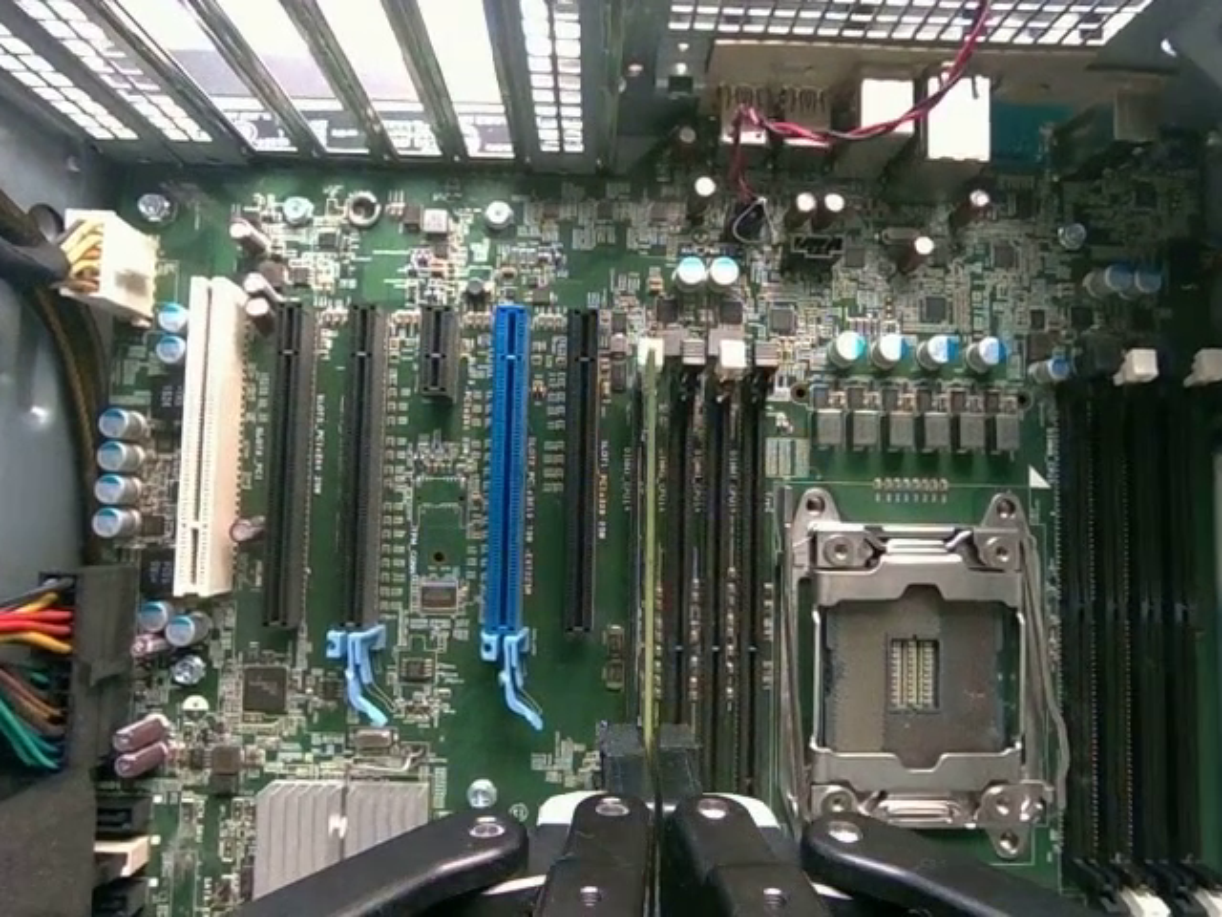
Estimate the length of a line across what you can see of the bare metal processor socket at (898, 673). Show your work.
Real span ~ 7.5 cm
Edge pixels: (783, 673), (1041, 673)
Apparent span = 1041 - 783 = 258 px
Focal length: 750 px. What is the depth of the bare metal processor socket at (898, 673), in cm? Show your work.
Distance from the camera = focal length * real span / apparent span = 750 * 7.5 / 258 = 21.8 cm
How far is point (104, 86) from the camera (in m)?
0.180
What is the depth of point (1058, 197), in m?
0.225
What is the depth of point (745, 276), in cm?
22.0
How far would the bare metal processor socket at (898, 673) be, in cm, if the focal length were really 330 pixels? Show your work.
Distance from the camera = focal length * real span / apparent span = 330 * 7.5 / 258 = 9.6 cm
